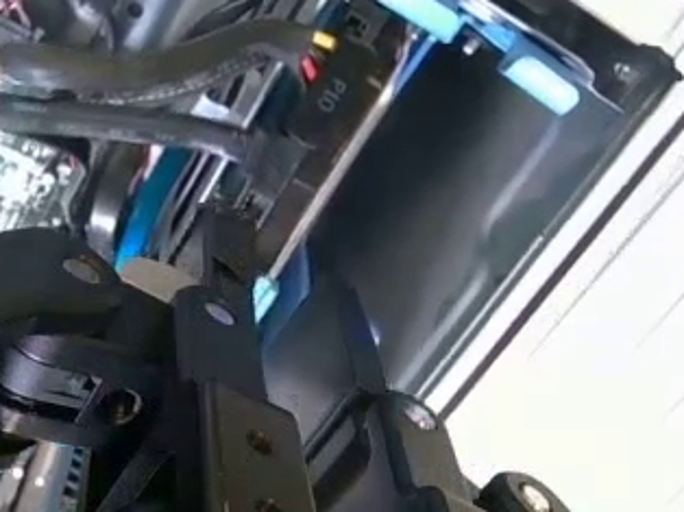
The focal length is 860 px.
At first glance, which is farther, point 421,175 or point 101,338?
point 421,175

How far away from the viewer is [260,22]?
173 millimetres

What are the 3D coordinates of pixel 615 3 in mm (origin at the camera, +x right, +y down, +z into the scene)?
(50, -46, 169)

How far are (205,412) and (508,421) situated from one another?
348 mm

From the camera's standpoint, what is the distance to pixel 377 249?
0.894ft

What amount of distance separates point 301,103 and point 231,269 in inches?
2.38

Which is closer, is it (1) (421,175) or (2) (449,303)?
(2) (449,303)

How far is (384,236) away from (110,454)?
17.7 cm

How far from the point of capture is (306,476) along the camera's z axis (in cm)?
8.9

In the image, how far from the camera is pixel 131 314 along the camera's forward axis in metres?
0.11

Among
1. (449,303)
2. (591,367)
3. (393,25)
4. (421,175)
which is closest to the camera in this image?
(393,25)

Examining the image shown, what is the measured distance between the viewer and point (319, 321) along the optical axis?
5.74 inches

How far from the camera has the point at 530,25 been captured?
0.606 ft

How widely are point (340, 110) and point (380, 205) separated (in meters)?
0.10

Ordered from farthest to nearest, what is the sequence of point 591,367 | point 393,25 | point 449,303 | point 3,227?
point 591,367 → point 3,227 → point 449,303 → point 393,25

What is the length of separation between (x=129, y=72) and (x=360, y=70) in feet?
0.16

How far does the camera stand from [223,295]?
0.12 meters

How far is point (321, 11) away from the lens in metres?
0.18

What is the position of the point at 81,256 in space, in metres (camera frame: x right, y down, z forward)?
(-0.034, 0.000, 0.111)

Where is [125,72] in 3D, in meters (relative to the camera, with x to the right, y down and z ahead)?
(-0.039, -0.033, 0.154)

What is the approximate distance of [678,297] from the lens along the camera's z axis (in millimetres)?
399

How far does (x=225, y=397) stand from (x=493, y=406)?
0.34 meters

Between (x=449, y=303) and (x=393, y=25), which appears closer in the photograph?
(x=393, y=25)
